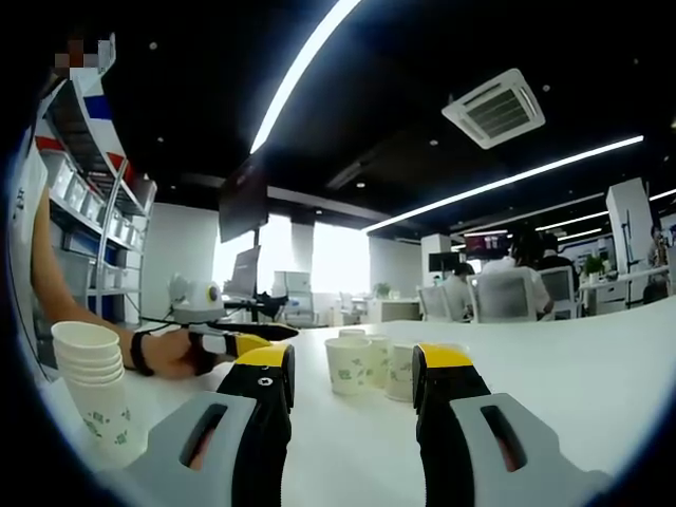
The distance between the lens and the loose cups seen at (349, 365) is 0.28 m.
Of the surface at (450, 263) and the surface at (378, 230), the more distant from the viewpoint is the surface at (378, 230).
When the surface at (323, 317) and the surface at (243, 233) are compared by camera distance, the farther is the surface at (323, 317).
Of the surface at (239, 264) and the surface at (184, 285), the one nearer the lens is the surface at (184, 285).
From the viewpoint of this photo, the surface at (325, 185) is 4.23 m away.
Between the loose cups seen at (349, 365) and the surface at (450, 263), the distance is 3.82 m.
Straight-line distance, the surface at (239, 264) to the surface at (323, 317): 4.40 m.
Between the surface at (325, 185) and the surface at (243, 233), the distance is 3.46 m.
